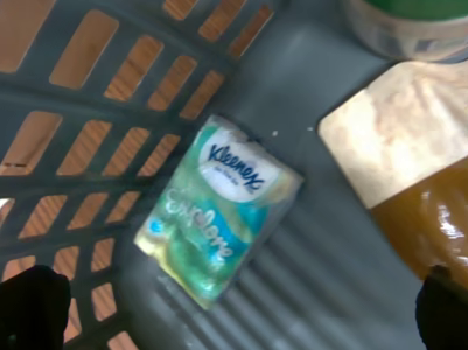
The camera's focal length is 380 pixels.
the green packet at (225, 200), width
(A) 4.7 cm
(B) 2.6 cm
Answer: (A)
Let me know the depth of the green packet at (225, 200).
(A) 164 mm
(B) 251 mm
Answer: (A)
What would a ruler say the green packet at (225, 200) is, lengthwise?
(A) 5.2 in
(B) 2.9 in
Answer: (B)
